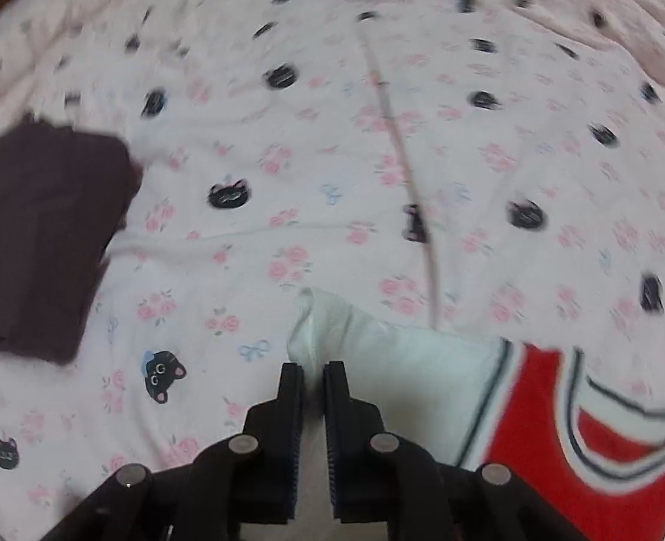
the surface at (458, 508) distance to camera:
66 mm.
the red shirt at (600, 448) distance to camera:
160 mm.
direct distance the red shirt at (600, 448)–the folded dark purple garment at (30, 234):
405 mm.
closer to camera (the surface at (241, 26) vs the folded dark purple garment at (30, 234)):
The folded dark purple garment at (30, 234).
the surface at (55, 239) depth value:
204 mm.
